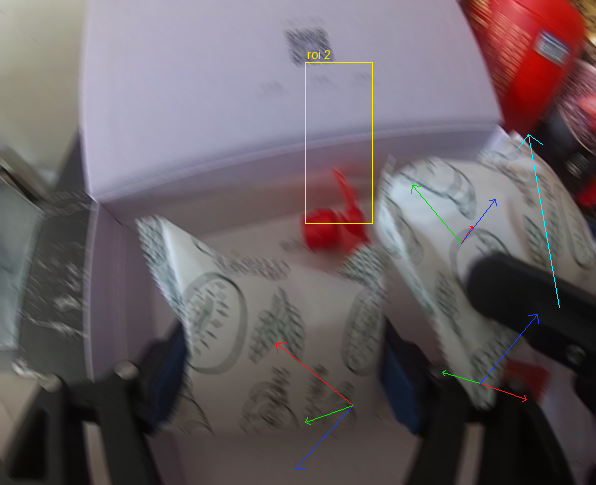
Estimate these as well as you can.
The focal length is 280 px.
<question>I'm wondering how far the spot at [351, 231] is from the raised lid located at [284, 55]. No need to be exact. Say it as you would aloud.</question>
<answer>Three inches.</answer>
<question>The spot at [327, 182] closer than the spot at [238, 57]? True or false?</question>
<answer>False.</answer>
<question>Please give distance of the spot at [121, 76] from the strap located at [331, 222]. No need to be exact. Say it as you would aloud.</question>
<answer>Five inches.</answer>
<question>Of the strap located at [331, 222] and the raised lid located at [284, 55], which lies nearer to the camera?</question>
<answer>The raised lid.</answer>
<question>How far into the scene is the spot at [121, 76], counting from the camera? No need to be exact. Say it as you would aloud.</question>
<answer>Four inches.</answer>
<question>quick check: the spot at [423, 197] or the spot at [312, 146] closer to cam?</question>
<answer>The spot at [423, 197].</answer>
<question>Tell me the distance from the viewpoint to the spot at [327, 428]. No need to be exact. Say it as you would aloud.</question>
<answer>Five inches.</answer>
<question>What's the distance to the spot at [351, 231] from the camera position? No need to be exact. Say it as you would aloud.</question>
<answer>Five inches.</answer>
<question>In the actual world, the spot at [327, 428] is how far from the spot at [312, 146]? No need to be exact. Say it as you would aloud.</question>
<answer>Five inches.</answer>
